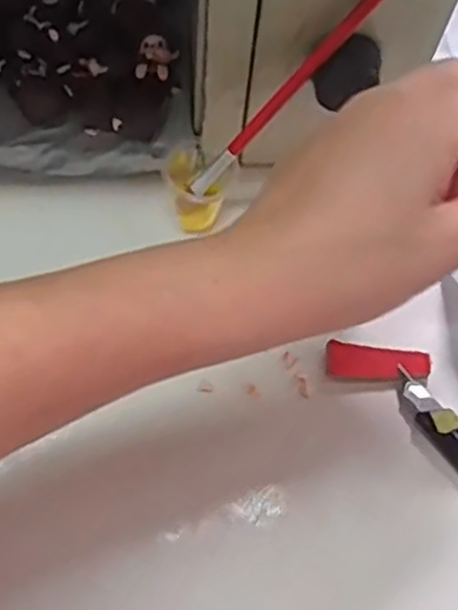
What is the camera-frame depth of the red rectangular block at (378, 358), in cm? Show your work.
Edges: (325, 359), (430, 373)
Actual span across the view ≈ 5.1 cm
Span in pixels = √((430 - 325)² + (373 - 359)²) = 106 px
Focal length ≈ 730 px
Depth = focal length · actual span / span in pixels = 730 · 5.1 / 106 = 35.1 cm
